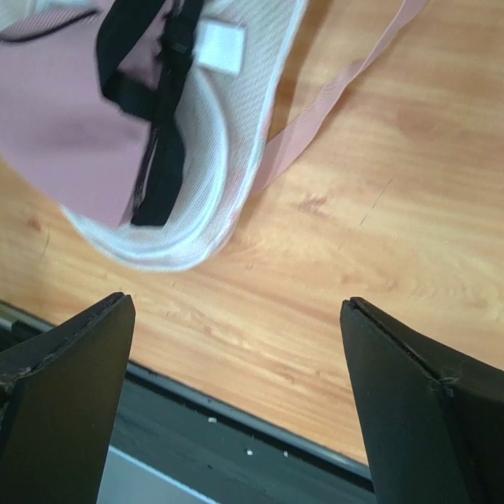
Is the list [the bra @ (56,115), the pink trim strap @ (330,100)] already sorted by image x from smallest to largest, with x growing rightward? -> yes
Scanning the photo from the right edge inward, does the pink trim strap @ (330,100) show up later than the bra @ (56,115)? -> no
